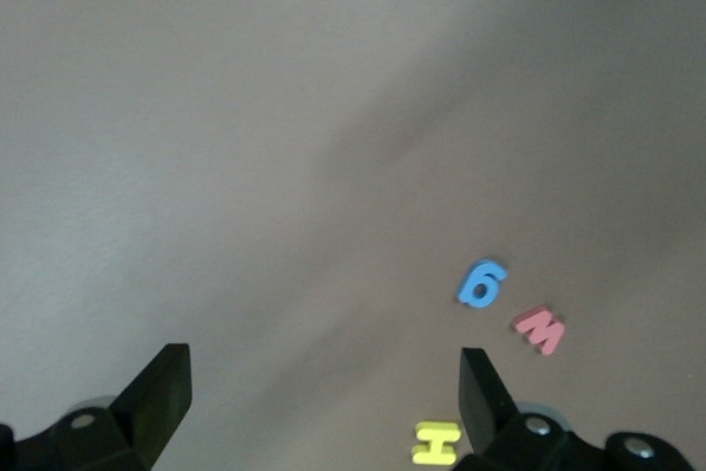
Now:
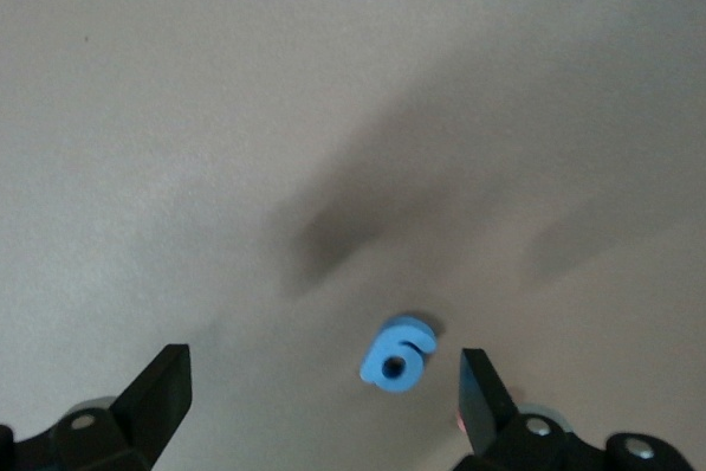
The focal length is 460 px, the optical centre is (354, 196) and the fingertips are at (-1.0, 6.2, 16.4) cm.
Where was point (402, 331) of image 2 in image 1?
[486, 267]
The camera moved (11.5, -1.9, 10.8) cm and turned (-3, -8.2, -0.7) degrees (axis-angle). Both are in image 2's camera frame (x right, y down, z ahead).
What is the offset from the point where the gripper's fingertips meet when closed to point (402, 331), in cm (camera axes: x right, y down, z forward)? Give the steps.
Match in image 1: (486, 267)
Lens distortion: small
With the camera's turn undone = (486, 267) rotated by (3, 8.2, 0.7) degrees = (559, 248)
Parallax in x = 559 - 402 = 157 px
Pixels from centre = 559 - 354 = 205 px
Depth = (focal length * move right - pixels from centre * move ahead) / parallax = (460 * 11.5 - 205 * 10.8) / 157 = (5290 - 2214) / 157 = 3076 / 157 = 19.6 cm
Right of the camera = (x - centre x) * depth / focal length = (402 - 354) * 19.6 / 460 = 2.0 cm
Down from the camera = (y - centre y) * depth / focal length = (331 - 196) * 19.6 / 460 = 5.8 cm
Offset = (right, down, depth) - fingertips = (2.0, 5.8, 19.6) - (-1.0, 6.2, 16.4) = (3.0, -0.4, 3.2) cm
Would closing now pinch that exact spot? no
